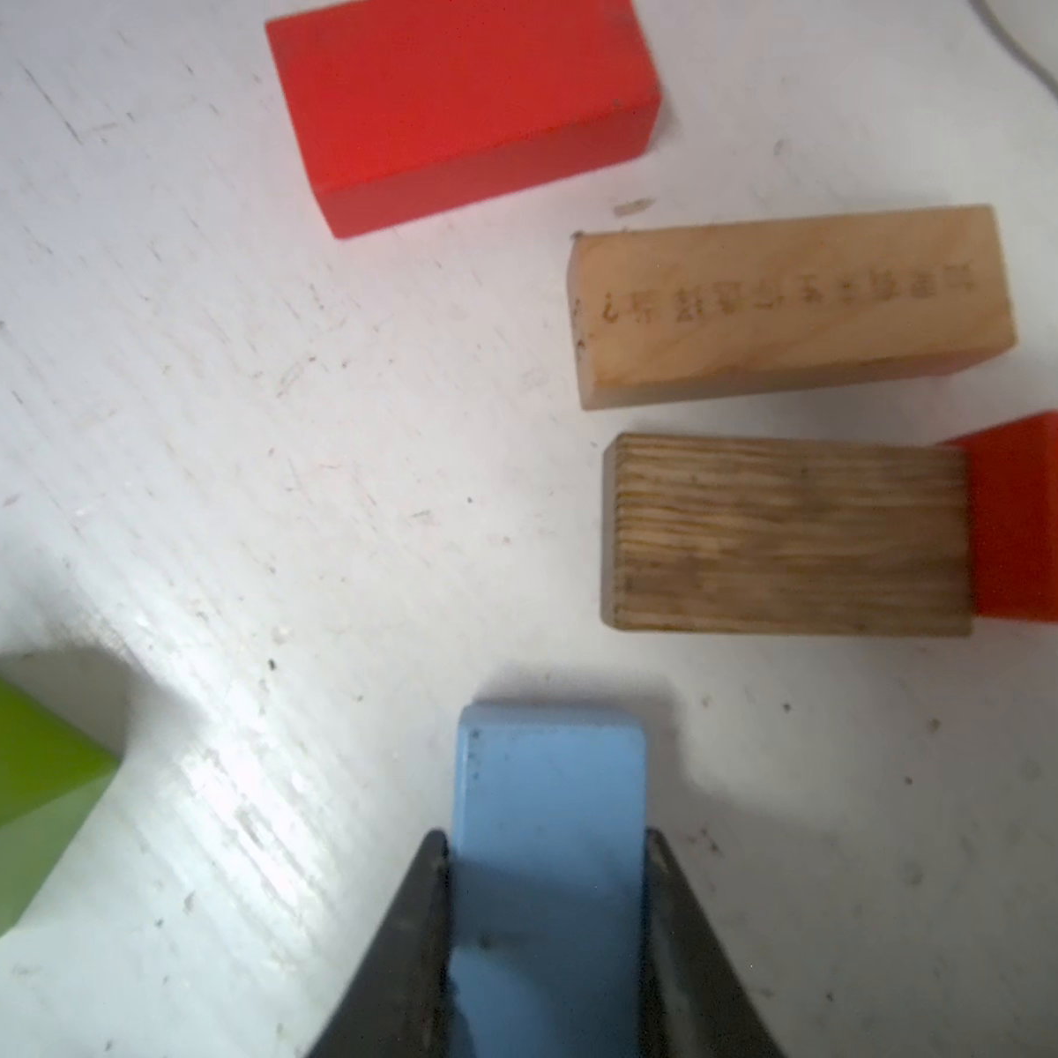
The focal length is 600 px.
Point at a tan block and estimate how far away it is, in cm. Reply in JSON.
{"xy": [720, 310], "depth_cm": 9.8}
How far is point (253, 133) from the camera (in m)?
0.109
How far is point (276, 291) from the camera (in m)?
0.106
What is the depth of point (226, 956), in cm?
9.7
